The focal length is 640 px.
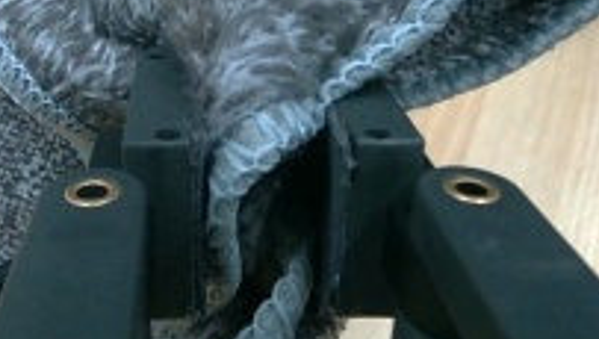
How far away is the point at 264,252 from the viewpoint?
9.8 centimetres

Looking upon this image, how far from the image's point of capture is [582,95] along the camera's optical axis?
217 millimetres

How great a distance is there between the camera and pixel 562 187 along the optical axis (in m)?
0.20

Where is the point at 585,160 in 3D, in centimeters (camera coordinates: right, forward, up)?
(8.4, 20.3, 0.3)

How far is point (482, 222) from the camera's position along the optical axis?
0.244ft

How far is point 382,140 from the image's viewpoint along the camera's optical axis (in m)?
0.08

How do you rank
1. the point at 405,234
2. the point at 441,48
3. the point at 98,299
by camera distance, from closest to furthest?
the point at 98,299 → the point at 405,234 → the point at 441,48

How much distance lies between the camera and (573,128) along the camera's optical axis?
0.21 metres

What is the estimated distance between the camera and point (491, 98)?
21.2cm

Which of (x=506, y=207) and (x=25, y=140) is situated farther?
(x=25, y=140)

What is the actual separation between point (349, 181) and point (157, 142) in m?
0.03

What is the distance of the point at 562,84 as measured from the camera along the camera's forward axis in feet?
0.72

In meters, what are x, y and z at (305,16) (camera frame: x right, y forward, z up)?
(0.001, 0.097, 0.023)

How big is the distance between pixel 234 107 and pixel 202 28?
0.63 inches

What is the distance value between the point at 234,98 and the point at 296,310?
31 millimetres

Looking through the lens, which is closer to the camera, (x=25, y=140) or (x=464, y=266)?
(x=464, y=266)

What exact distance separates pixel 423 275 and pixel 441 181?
11 millimetres

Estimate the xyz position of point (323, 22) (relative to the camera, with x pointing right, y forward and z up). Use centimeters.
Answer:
(0.3, 9.7, 2.2)

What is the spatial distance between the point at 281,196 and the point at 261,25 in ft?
0.09

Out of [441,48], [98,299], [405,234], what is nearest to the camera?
[98,299]

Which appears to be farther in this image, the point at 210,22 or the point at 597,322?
the point at 210,22

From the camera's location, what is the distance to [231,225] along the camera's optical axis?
9.1 centimetres
